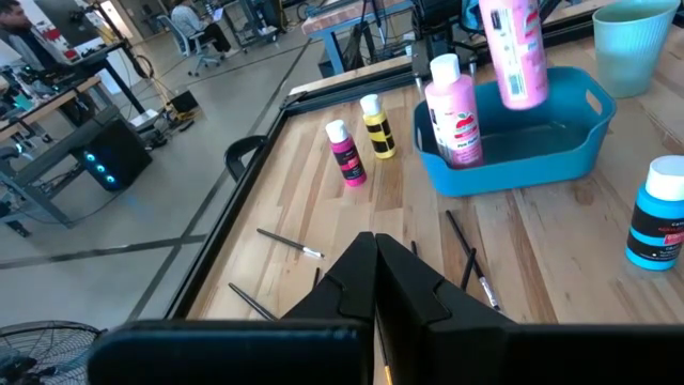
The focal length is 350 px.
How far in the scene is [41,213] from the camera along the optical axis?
2.96 m

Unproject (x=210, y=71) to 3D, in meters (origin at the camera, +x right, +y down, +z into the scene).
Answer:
(-2.121, -1.964, 5.441)

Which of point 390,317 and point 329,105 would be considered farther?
point 329,105

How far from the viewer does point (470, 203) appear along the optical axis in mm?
416

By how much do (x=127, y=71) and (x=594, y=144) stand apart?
515.1cm

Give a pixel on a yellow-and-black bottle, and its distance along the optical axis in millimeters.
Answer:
(376, 127), 516 millimeters

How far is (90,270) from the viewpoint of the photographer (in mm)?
2260

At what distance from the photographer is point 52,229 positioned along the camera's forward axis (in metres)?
2.96

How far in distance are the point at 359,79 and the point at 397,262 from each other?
77.2cm

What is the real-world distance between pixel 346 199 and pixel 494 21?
28.2 cm

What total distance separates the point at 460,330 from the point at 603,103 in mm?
412

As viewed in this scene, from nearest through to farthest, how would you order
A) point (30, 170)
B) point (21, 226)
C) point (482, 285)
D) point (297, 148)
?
point (482, 285) < point (297, 148) < point (30, 170) < point (21, 226)

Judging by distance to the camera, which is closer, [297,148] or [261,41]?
[297,148]

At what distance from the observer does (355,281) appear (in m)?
0.07

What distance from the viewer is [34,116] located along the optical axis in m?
2.74

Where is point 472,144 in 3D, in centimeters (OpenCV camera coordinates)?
(14.4, -5.7, 38.7)

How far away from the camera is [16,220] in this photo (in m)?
3.00

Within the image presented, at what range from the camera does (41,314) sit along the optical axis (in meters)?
2.04
